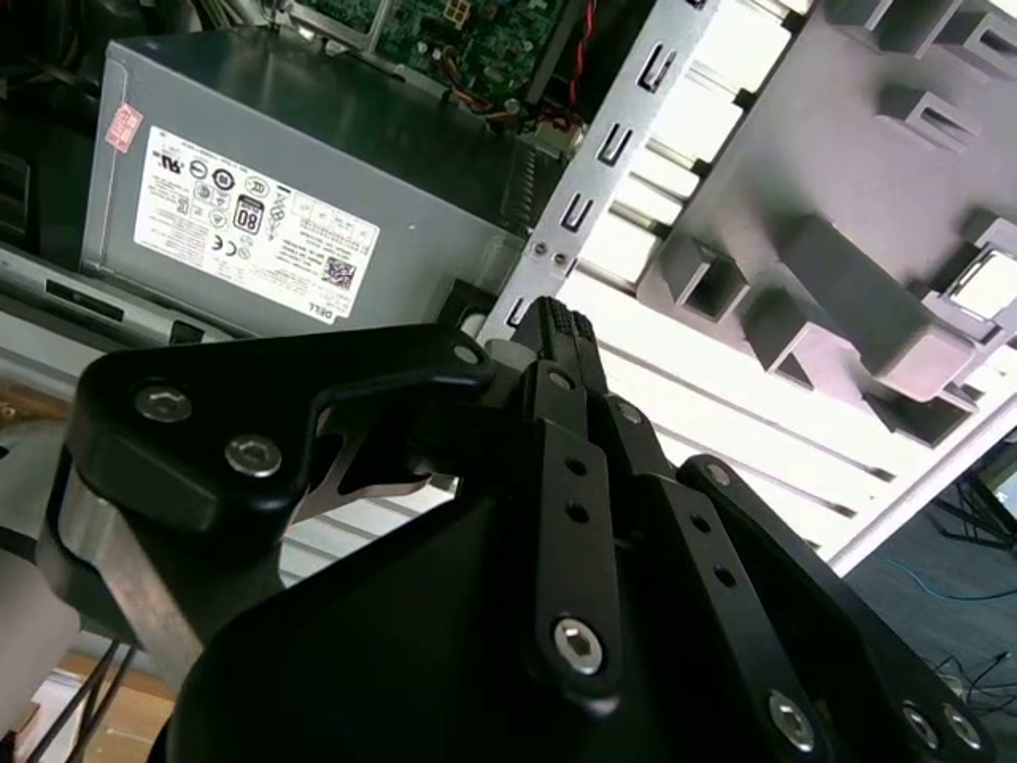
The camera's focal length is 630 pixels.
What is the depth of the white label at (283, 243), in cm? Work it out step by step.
Physical span ≈ 7.7 cm
Endpoints: (141, 183), (362, 277)
Apparent span = √((362 - 141)² + (277 - 183)²) = 240 px
Distance = focal length × physical span / apparent span = 630 × 7.7 / 240 = 20.2 cm
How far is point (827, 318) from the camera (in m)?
0.363
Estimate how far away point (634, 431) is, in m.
0.121
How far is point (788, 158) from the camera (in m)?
0.333
